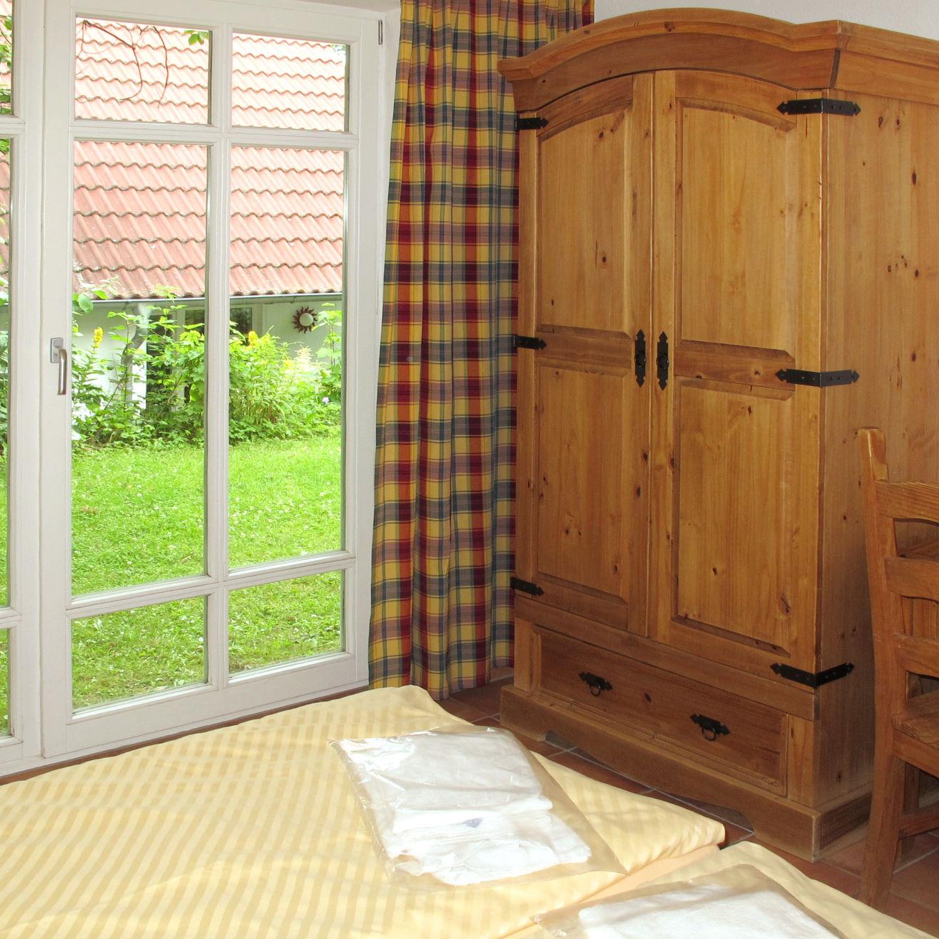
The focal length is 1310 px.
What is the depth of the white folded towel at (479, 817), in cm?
192.4
